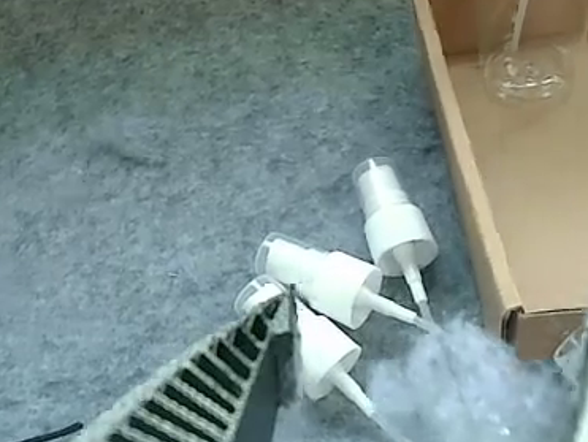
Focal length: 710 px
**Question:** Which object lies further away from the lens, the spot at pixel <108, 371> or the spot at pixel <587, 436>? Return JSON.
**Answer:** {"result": "spot at pixel <108, 371>"}

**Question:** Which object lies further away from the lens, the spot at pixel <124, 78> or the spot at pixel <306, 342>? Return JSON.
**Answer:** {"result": "spot at pixel <124, 78>"}

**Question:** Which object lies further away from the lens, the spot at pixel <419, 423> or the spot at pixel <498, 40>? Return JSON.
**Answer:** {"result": "spot at pixel <498, 40>"}

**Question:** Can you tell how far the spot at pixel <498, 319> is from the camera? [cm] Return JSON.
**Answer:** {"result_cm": 20.7}

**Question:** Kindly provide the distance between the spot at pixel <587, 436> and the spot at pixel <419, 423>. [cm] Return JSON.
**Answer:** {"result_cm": 14.1}

